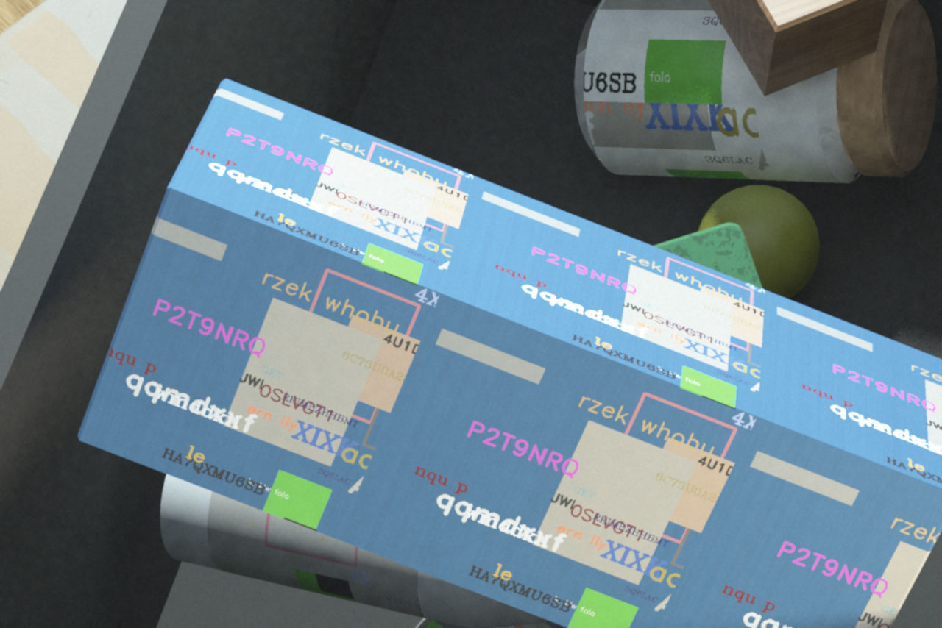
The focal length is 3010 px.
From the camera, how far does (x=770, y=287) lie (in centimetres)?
96.4

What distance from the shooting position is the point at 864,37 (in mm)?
919

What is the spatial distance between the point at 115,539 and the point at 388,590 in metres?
0.09

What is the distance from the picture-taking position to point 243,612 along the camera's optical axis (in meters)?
0.94

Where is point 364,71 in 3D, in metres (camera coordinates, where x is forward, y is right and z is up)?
(1.033, -0.036, 0.083)

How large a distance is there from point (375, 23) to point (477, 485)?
359mm

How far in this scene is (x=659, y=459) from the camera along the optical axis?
27.36 inches

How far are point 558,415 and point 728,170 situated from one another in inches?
11.51

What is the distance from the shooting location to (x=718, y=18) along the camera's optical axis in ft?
3.14

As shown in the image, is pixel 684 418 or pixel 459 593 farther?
pixel 459 593

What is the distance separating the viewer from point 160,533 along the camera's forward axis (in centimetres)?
92.0

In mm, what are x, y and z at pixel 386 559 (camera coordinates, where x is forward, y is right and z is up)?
(833, -23, -68)

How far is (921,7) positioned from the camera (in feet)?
3.15

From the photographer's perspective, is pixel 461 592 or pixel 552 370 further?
pixel 461 592

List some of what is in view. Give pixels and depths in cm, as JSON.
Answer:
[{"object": "jar", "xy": [717, 115], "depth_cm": 95.4}]

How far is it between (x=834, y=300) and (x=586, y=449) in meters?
0.31

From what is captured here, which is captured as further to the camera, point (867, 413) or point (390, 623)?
point (390, 623)

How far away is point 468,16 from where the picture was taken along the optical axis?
105.0 cm
